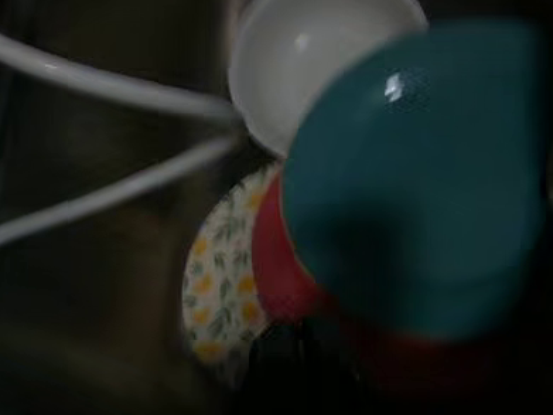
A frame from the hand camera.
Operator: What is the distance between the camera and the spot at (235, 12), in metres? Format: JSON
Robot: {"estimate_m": 0.53}
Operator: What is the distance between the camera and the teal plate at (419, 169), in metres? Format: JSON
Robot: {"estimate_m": 0.36}
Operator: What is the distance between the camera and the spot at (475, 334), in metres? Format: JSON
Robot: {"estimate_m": 0.31}
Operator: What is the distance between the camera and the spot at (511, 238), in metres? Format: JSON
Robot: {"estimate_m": 0.32}
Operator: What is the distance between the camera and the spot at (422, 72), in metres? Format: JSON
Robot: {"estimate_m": 0.37}
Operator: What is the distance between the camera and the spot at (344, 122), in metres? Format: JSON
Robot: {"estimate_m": 0.39}
